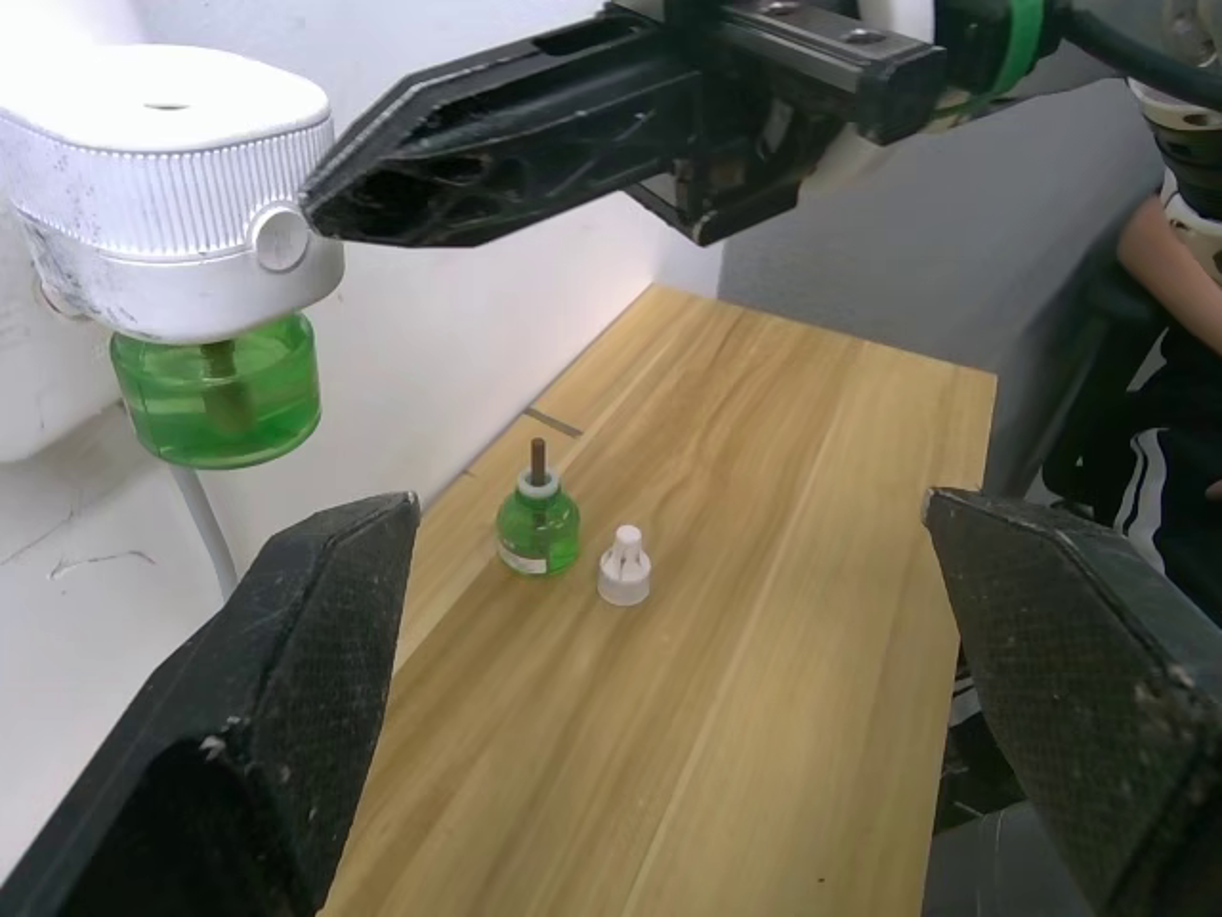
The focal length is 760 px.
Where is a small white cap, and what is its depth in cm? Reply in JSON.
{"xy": [623, 568], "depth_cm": 38.9}
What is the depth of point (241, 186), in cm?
11.9
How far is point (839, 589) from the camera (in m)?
0.418
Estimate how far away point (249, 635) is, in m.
0.066
